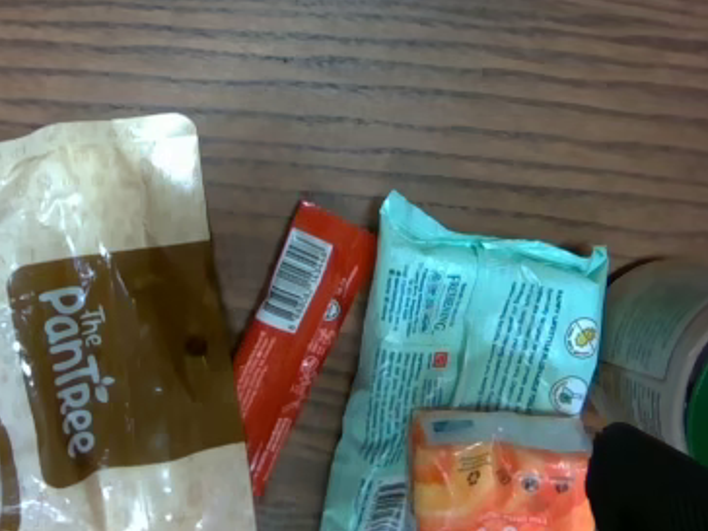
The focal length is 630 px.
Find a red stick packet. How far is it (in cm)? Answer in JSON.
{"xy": [323, 265], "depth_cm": 21.2}
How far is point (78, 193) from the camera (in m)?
0.201
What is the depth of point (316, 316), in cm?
21.4
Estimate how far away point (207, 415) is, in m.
0.208
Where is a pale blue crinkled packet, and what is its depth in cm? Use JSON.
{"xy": [483, 318], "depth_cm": 20.1}
